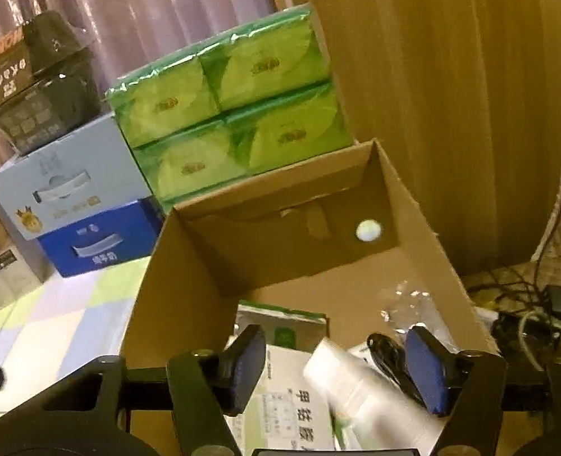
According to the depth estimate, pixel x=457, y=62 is 66.0 centimeters from the camera.
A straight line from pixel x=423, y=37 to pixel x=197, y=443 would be 72.4 centimeters long.
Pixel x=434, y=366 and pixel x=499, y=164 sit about 80.7 centimeters from each other.
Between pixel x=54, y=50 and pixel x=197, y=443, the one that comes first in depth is pixel x=197, y=443.
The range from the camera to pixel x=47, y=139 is 54.0 centimeters.
